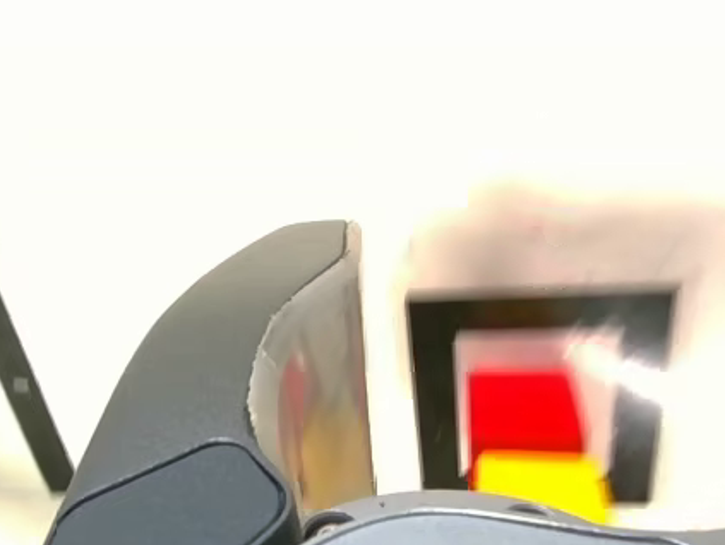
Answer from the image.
**Question:** How far off is point column 376, row 424 from whoever took this picture? I need it in inches. Tell me briefly.
**Answer:** 11.2 in from the camera.

**Question:** Please determine how far apart point column 540, row 239 and point column 33, row 57 are. I need it in inches. Tell me briefly.
**Answer:** Somewhere around 7.4 in.

**Question:** Point column 436, row 456 or point column 540, row 239: which one is nearer the camera? Tell me briefly.
**Answer:** point column 540, row 239

**Question:** I need to know if point column 33, row 57 is closer than 3.9 in to the camera. (Y/N)
**Answer:** N.

